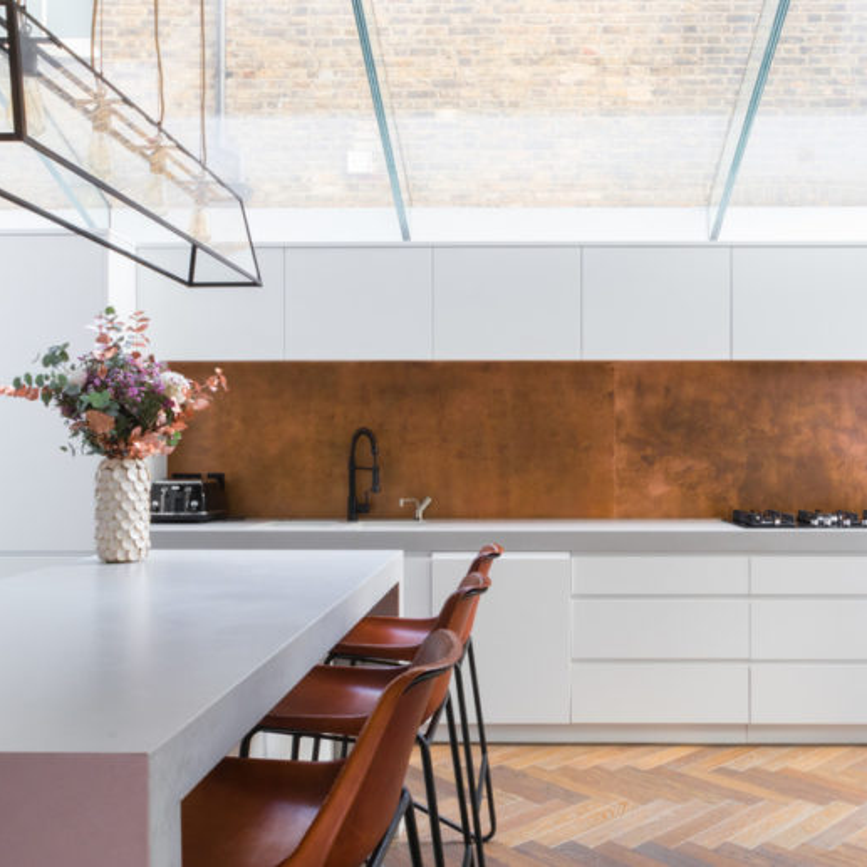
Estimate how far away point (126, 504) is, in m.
2.494
